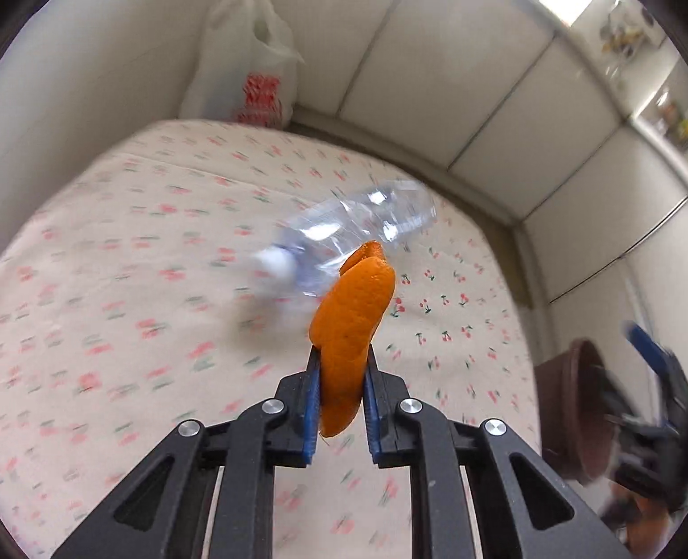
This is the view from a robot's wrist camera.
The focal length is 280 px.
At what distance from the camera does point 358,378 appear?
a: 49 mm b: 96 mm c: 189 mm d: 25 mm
b

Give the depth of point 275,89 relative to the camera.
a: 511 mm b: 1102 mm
a

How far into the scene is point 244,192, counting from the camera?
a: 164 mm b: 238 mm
b

